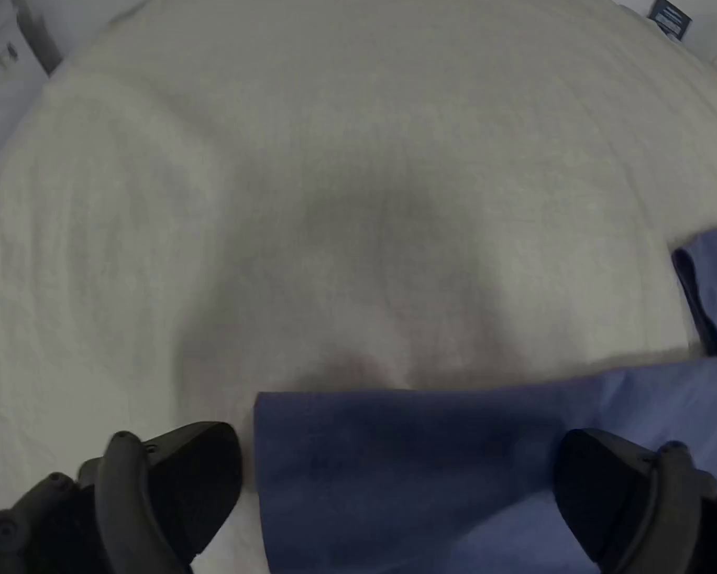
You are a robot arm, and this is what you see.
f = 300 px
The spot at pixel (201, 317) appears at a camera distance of 105 mm.
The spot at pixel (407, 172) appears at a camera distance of 117 mm.
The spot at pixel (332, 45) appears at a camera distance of 156 mm.
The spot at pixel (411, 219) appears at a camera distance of 110 mm.
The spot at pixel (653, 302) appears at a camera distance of 92 mm.
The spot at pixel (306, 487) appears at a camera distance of 74 mm.
